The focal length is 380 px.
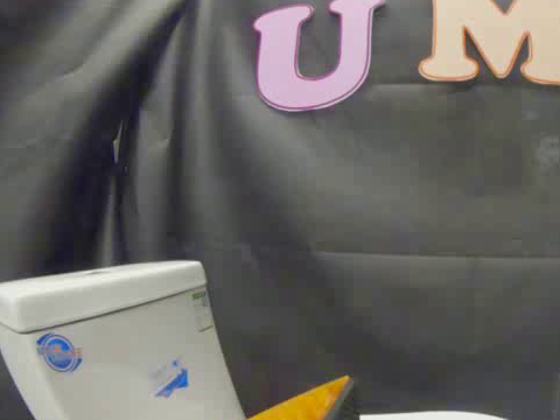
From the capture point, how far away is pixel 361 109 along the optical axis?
780 mm

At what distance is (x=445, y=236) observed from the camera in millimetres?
678

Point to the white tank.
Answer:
(109, 351)

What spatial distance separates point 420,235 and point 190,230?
0.522 metres

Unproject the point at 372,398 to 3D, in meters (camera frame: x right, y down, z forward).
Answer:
(0.161, 0.456, 0.709)

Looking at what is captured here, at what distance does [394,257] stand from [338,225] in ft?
0.441

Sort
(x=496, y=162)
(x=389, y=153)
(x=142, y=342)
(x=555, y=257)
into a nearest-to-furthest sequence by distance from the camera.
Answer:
(x=142, y=342) → (x=555, y=257) → (x=496, y=162) → (x=389, y=153)

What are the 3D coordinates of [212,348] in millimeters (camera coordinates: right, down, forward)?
(-127, 243, 587)

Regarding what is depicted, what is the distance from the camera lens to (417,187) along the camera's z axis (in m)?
0.714

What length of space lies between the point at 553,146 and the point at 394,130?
0.332m

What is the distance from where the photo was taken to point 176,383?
0.485 meters

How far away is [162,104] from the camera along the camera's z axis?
890 millimetres

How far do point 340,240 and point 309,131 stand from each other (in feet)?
0.909

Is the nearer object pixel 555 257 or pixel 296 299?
pixel 555 257

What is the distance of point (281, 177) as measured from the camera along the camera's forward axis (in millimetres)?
829

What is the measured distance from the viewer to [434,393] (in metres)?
0.652

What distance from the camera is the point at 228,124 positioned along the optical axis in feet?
2.947

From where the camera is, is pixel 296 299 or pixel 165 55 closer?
pixel 296 299
